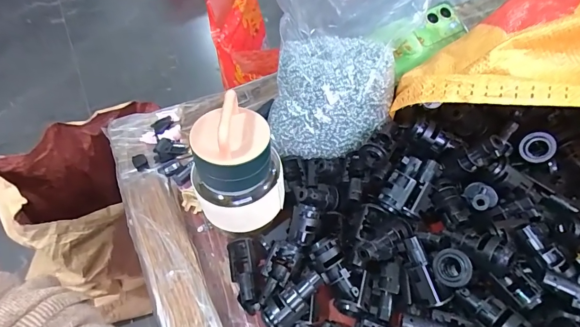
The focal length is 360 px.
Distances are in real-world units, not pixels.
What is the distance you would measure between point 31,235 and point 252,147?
46.2 cm

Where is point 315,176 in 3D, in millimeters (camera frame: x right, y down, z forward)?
(25, 13, 349)

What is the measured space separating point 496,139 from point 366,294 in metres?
0.165

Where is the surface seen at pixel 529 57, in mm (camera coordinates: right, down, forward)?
(189, -84, 282)

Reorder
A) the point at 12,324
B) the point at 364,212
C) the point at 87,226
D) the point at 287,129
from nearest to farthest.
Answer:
the point at 12,324, the point at 364,212, the point at 287,129, the point at 87,226

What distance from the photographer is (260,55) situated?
0.608m

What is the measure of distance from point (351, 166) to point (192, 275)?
6.91 inches

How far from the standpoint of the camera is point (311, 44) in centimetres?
35.5

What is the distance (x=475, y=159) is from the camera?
1.016ft

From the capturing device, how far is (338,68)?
12.66 inches

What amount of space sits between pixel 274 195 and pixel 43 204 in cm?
60.5

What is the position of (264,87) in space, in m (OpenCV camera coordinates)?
(-0.029, -0.087, 0.415)

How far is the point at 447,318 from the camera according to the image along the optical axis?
26.0 centimetres

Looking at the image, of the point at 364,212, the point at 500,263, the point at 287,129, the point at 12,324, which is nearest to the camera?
the point at 12,324

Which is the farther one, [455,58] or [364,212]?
[455,58]

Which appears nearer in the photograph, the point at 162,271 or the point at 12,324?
the point at 12,324

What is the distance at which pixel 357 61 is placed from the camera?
0.331m

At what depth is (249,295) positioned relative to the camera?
0.290 meters

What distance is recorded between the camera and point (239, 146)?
265 millimetres

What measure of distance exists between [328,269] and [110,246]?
0.462m

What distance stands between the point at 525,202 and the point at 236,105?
0.246 m

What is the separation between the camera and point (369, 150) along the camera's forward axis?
31.3 centimetres

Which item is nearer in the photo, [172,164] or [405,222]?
[405,222]
